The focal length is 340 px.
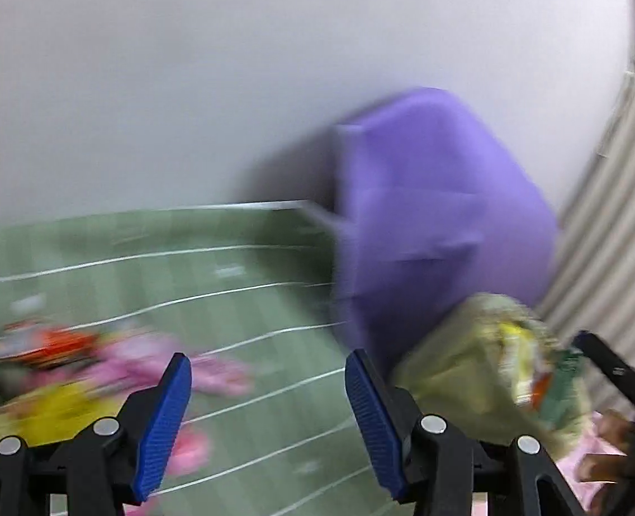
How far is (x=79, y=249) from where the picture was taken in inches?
9.63

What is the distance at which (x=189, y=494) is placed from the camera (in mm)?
178

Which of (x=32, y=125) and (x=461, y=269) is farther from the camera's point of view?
(x=461, y=269)

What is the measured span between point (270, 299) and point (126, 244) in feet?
0.479

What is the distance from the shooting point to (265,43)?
269 mm

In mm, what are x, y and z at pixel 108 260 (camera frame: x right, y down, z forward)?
(-182, 0, 262)

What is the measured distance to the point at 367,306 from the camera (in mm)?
361

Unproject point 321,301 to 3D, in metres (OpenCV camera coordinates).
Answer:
(0.004, 0.046, 0.365)

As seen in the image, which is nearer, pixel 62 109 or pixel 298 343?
pixel 62 109

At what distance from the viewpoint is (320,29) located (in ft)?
0.943

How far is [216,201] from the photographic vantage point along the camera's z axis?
13.28 inches

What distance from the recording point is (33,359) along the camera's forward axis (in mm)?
188

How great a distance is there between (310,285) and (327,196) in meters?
0.116

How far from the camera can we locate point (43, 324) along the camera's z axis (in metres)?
0.205

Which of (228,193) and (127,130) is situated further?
(228,193)

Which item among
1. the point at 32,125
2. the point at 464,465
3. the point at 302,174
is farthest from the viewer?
the point at 302,174

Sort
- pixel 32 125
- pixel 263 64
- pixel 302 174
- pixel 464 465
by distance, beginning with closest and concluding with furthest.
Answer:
pixel 464 465
pixel 32 125
pixel 263 64
pixel 302 174

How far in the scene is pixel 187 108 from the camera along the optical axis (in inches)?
10.42

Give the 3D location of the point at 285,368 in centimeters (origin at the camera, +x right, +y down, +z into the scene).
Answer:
(-2.6, 9.6, 28.7)

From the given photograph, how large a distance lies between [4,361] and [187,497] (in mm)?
181

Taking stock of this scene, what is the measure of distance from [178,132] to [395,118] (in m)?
0.200

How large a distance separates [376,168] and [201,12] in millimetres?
207

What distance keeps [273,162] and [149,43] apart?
6.95 inches
